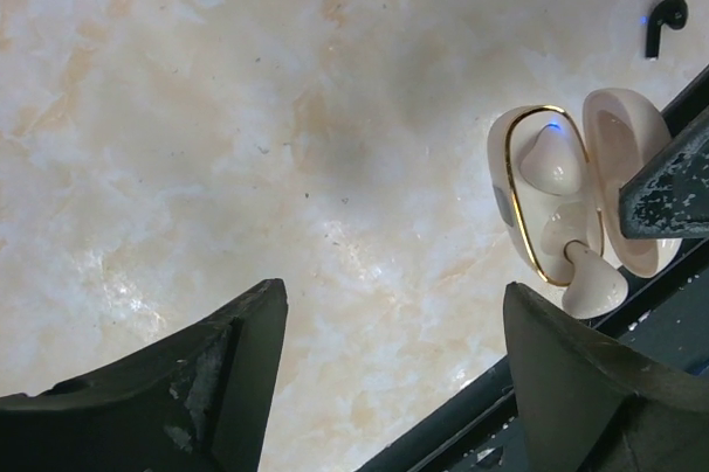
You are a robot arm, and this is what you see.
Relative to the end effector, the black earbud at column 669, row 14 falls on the right.
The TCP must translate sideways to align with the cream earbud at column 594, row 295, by 5.5 centimetres to the right.
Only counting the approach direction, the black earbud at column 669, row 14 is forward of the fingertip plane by 17.1 centimetres.
